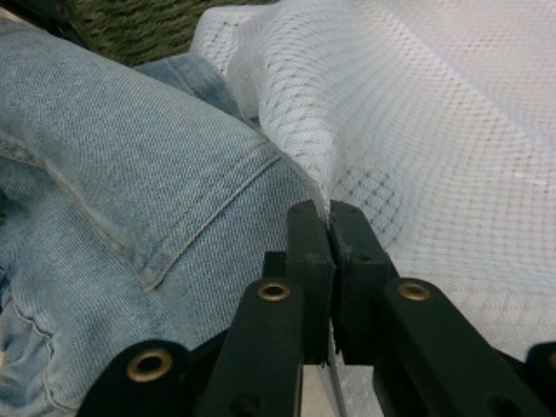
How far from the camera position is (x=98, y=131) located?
150 millimetres

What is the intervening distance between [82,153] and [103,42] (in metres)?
0.141

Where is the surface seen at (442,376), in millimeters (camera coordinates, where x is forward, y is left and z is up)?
(52, -23, -23)

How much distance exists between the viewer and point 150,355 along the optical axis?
61 millimetres

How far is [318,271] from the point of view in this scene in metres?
0.079

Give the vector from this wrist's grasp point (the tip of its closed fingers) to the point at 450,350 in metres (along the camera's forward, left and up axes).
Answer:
(-0.056, -0.015, -0.013)

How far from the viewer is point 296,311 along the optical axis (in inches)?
2.62

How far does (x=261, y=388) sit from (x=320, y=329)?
0.030 m

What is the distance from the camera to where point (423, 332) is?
0.198 feet

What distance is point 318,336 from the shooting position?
8.0cm

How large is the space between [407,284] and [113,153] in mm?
112

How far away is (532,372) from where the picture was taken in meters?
0.057

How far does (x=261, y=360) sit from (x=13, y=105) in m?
0.162

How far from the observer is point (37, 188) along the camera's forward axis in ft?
0.596

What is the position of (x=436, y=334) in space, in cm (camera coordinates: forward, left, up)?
(6.0, -2.6, -2.0)

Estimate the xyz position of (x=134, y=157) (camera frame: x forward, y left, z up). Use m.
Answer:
(0.134, 0.050, 0.018)

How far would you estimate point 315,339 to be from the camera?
80 mm

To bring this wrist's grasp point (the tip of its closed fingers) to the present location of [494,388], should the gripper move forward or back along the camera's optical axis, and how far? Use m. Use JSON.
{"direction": "back", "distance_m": 0.063}

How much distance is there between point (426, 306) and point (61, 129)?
15.1cm

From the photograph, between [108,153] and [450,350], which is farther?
[108,153]

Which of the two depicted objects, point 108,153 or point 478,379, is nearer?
point 478,379

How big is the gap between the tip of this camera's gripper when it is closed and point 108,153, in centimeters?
8.4
